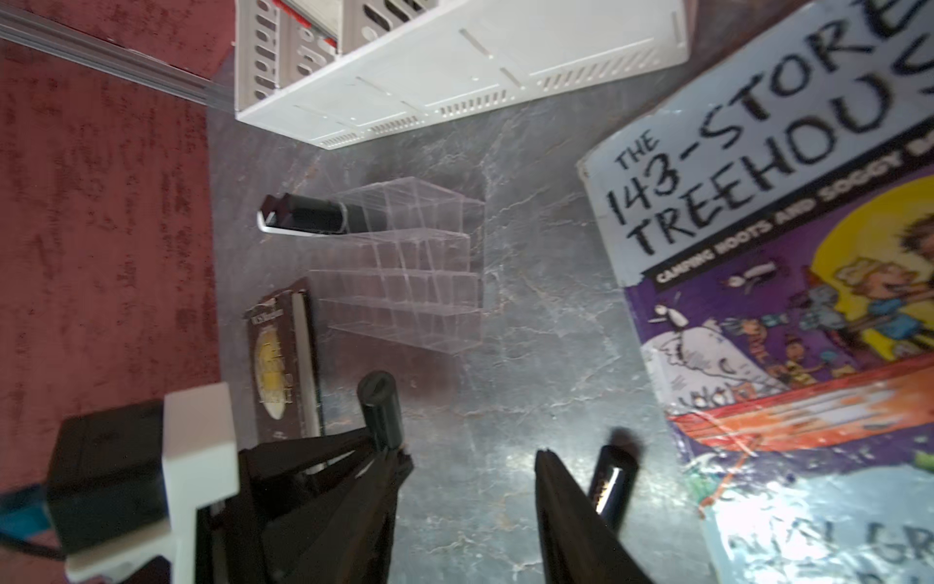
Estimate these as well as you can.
**In order to align with the dark Maugham book at (287, 394), should the arm translate left or right?
A: right B: left**
B: left

**Ignoring left-right and up-down, how far ahead of the fingers along the tool axis is the dark Maugham book at (287, 394)?
A: 23 centimetres B: 14 centimetres**
A: 23 centimetres

